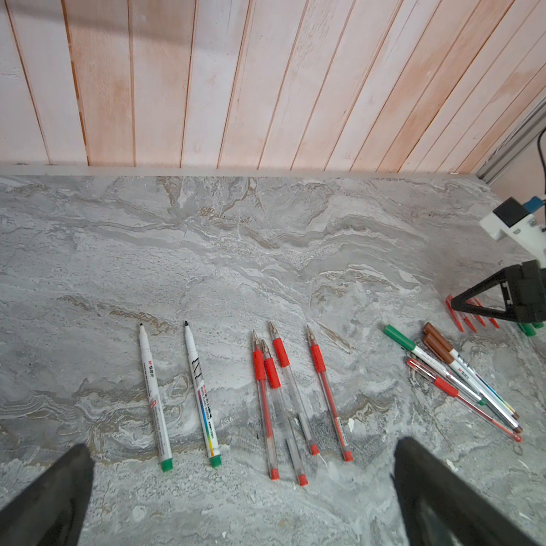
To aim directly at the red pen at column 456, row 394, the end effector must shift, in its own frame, down.
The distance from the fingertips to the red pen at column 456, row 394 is 15 inches.
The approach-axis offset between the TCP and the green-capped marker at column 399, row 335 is 10 inches.
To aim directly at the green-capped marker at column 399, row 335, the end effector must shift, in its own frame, down.
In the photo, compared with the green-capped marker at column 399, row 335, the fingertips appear lower.
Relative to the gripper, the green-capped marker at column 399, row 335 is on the right.
